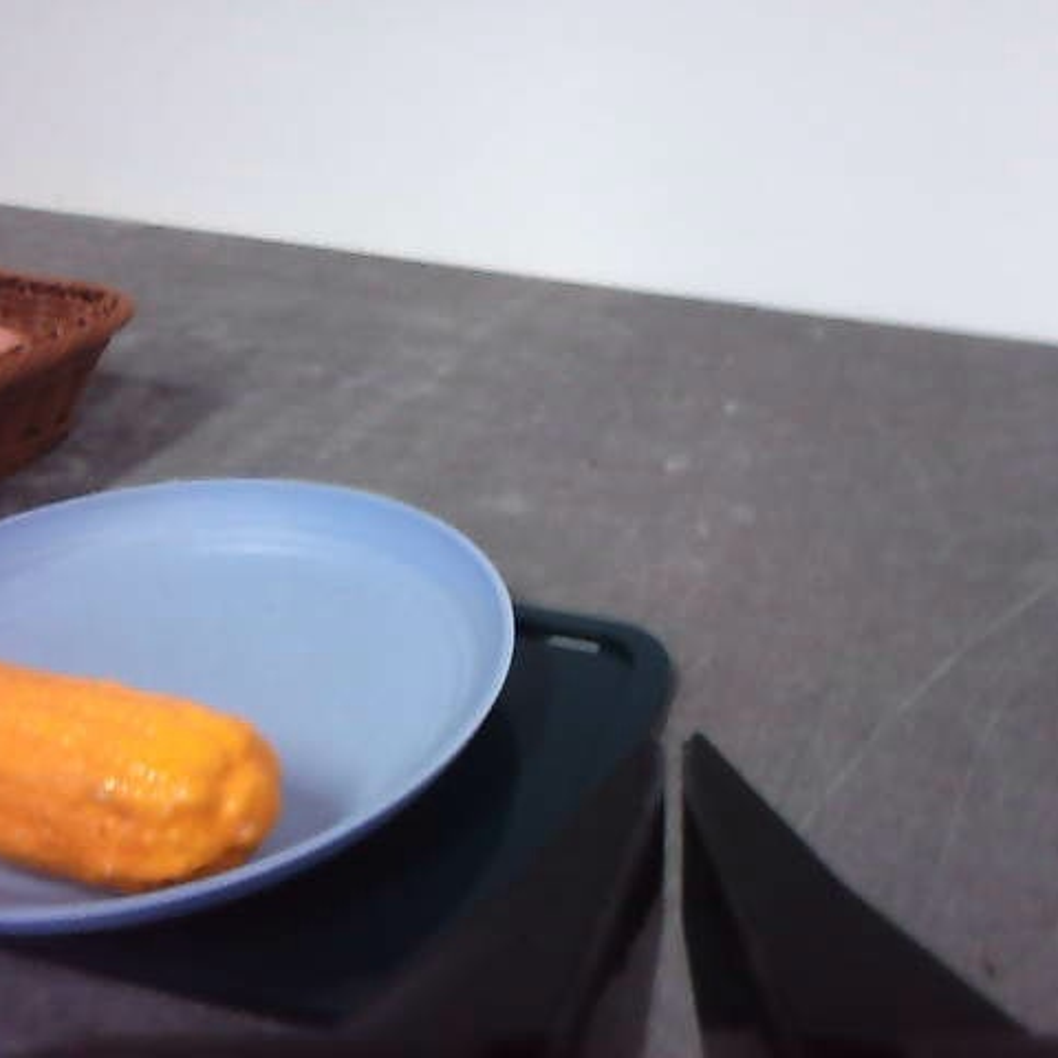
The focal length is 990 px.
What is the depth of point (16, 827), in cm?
23.0
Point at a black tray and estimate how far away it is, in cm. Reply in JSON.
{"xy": [305, 948], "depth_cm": 23.7}
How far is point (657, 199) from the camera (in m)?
0.68
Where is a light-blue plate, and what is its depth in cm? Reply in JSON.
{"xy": [329, 616], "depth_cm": 34.8}
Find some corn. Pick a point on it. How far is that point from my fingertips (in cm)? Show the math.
Where the fingertips would meet: at (675, 764), depth ≈ 12.3 cm
Corn: at (109, 783), depth ≈ 22.2 cm
Forward = object depth − fingertip depth = 22.2 − 12.3 = 9.9 cm
Right of the fingertips ≈ -12.5 cm
Down from the fingertips ≈ 2.8 cm
Straight-line distance = √(forward² + right² + down²) = √(9.9² + (-12.5)² + 2.8²) = 16.2 cm
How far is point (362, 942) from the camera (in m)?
0.24
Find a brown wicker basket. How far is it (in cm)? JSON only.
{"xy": [12, 402], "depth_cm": 40.7}
